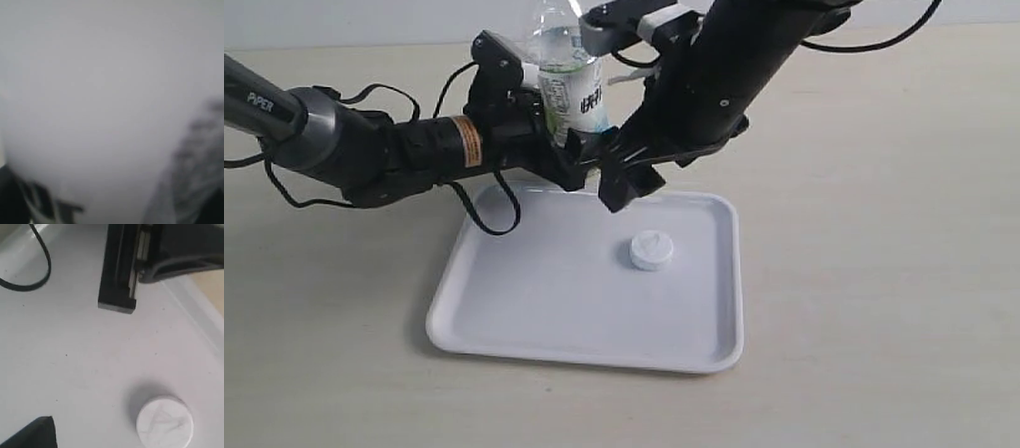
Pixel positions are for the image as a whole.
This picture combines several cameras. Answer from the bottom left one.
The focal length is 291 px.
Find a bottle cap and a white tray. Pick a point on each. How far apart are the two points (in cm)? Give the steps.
Bottle cap: pixel (164, 425), depth ≈ 20.3 cm
White tray: pixel (72, 372), depth ≈ 21.9 cm
Difference in the image plane ≈ 7.7 cm
Depth difference = 21.9 − 20.3 = 1.6 cm
Straight-line distance = √(difference in the image plane² + depth difference²) = √(7.7² + 1.6²) = 7.9 cm
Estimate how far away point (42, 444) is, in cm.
10.5
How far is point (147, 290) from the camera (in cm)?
21.5
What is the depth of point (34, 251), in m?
0.23
